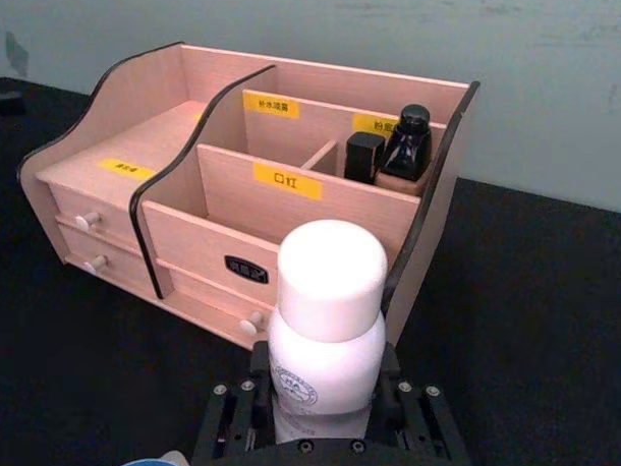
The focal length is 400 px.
what is the distance from camera to the box located at (x=166, y=137) minus the distance to the bottle located at (x=328, y=332)
(Unit: mm) Answer: Approx. 219 mm.
depth of the spot at (x=90, y=126)
(Unit: mm) Answer: Approx. 320 mm.
Tell me how far into the scene the spot at (x=259, y=357) sits, measured from the camera. (Unit: mm) Answer: Approx. 150 mm.
